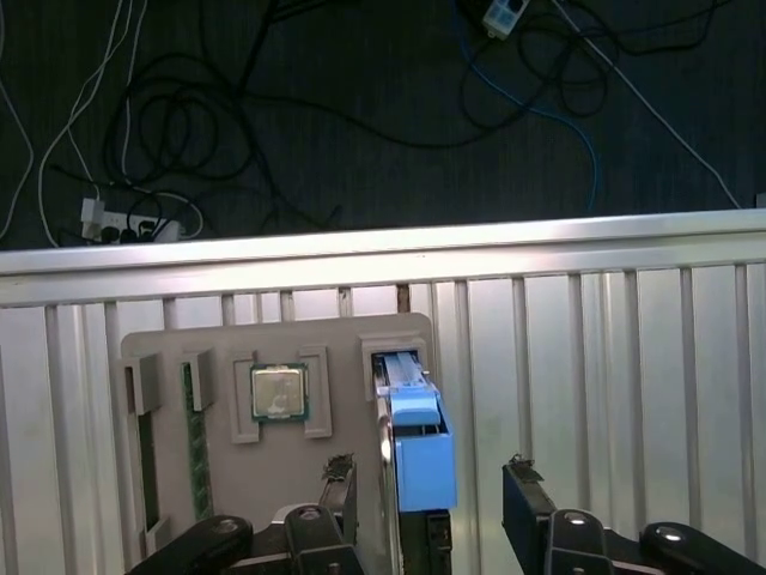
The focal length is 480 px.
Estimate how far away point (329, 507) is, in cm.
10.9
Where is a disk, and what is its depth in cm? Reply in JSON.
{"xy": [413, 415], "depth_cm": 16.1}
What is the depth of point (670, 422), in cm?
33.1
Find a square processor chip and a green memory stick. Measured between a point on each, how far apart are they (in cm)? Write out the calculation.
Square processor chip: pixel (278, 391), depth ~ 30.2 cm
Green memory stick: pixel (190, 442), depth ~ 29.0 cm
Difference in the image plane ~ 5.9 cm
Depth difference = 30.2 - 29.0 = 1.2 cm
Distance = sqrt(difference in the image plane**2 + depth difference**2) = sqrt(5.9**2 + 1.2**2) = 6.0 cm
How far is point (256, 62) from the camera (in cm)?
113.1
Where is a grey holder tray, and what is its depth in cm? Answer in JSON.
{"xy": [216, 347], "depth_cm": 31.1}
